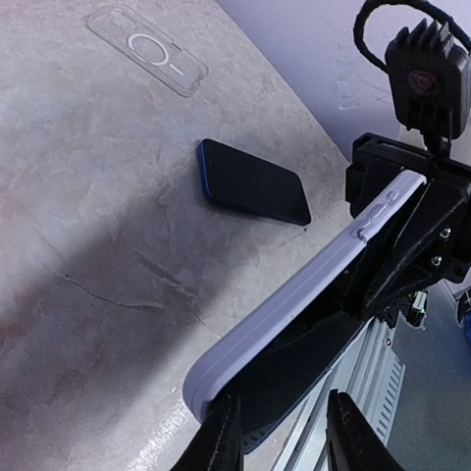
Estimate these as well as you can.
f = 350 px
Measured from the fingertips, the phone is 26.6 centimetres away.
